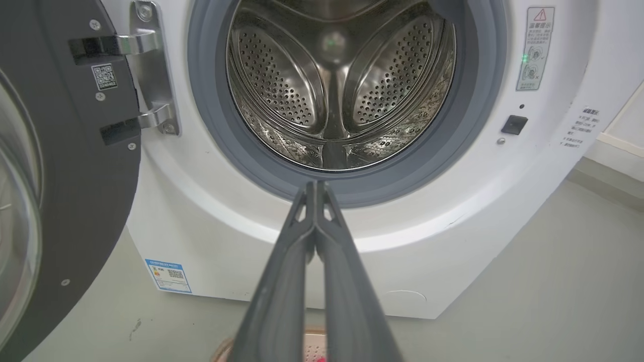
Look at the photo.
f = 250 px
camera distance the point at x=317, y=290 minus the point at x=64, y=151 ... 10.4 in
depth to the bare steel drum at x=337, y=90 ... 25.6 in
the point at x=207, y=312 depth value ... 20.5 in
the point at x=144, y=229 depth from viewpoint ... 15.6 in
camera proximity the point at x=498, y=147 vs the point at x=272, y=15 ... the point at x=498, y=147
